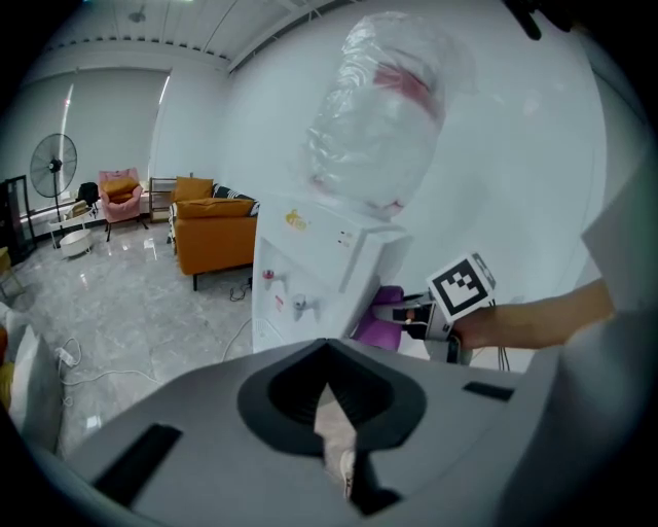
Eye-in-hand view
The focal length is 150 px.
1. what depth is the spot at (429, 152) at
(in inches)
9.1
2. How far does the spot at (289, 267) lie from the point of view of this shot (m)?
0.361
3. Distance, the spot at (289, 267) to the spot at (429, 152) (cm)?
38.8
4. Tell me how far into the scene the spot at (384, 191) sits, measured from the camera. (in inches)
10.3
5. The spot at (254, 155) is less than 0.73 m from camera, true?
no
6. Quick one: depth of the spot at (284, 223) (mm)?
275
